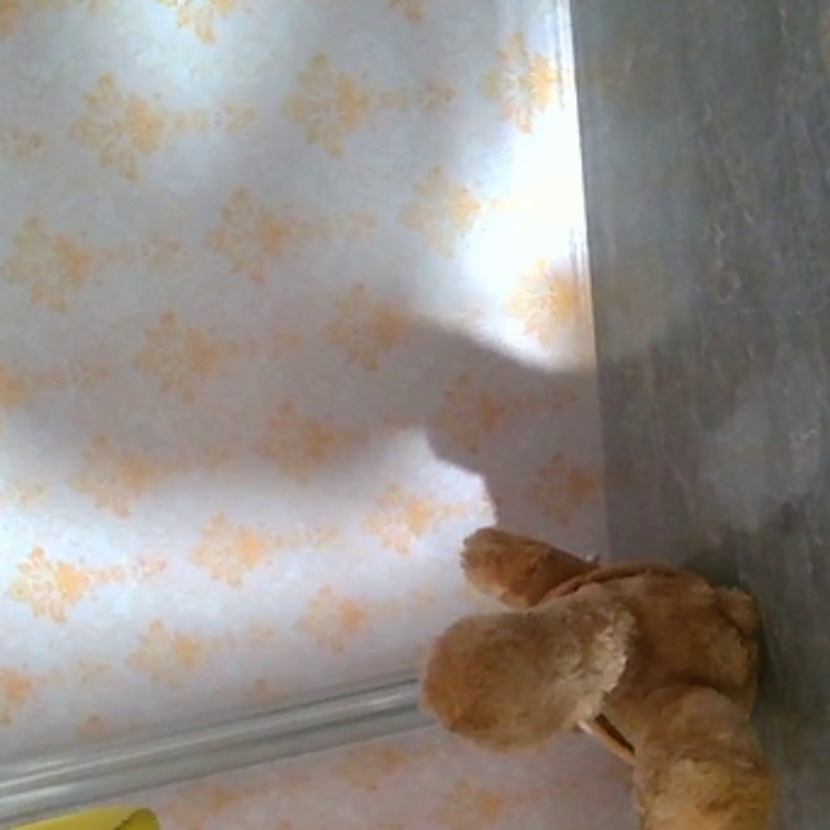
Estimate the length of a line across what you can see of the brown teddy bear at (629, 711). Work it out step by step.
True size ≈ 14.8 cm
Edges: (433, 648), (762, 755)
Size in the image = √((762 - 433)² + (755 - 648)²) = 346 px
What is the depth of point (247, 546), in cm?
69.1
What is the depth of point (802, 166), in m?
0.36
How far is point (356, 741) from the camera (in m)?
0.73
